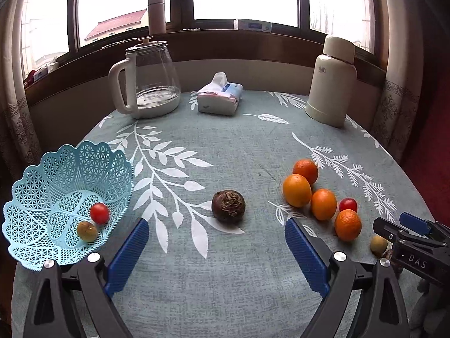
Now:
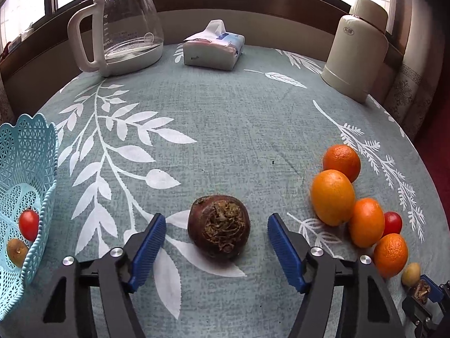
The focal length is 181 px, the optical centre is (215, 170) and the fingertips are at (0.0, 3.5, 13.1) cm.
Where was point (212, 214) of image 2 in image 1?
[224, 197]
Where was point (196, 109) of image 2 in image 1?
[211, 146]
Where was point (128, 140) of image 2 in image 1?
[169, 165]
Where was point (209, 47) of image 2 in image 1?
[216, 99]
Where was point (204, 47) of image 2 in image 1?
[212, 99]
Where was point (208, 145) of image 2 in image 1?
[220, 167]
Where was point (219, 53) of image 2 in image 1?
[224, 103]
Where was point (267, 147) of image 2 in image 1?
[256, 166]
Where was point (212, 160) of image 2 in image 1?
[223, 175]
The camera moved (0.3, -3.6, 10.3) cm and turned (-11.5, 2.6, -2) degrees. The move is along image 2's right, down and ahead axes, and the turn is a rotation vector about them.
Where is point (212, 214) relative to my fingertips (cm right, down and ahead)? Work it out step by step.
Match in image 1: (224, 197)
Lens distortion: small
With the camera's turn undone = (224, 197) rotated by (11.5, -2.6, 2) degrees = (215, 161)
Parallax in y = 161 - 214 = -53 px
Pixels from centre = 161 - 170 = -9 px
Depth = (focal length * move down - pixels from centre * move ahead) / parallax = (181 * (-3.6) - (-9) * 10.3) / (-53) = (-651.6 - (-92.7)) / (-53) = -558.9 / (-53) = 10.5 cm
Right of the camera = (x - centre x) * depth / focal length = (212 - 215) * 10.5 / 181 = -0.2 cm
Down from the camera = (y - centre y) * depth / focal length = (214 - 170) * 10.5 / 181 = 2.6 cm
From the fingertips = (right, down, depth) - fingertips = (-0.2, 2.6, 10.5) - (0.0, 3.5, 13.1) = (-0.2, -0.9, -2.6) cm
Between the fingers? maybe
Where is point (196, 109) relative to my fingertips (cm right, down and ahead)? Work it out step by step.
Match in image 1: (211, 146)
Lens distortion: small
With the camera's turn undone = (211, 146) rotated by (11.5, -2.6, 2) degrees = (204, 107)
Parallax in x = 204 - 196 = 8 px, too small to triangulate
Depth by eye ≈ 19.5 cm
Right of the camera ≈ -2.1 cm
Down from the camera ≈ -6.8 cm
From the fingertips = (right, down, depth) - fingertips = (-2.1, -6.8, 19.5) - (0.0, 3.5, 13.1) = (-2.1, -10.3, 6.4) cm
Between the fingers? no
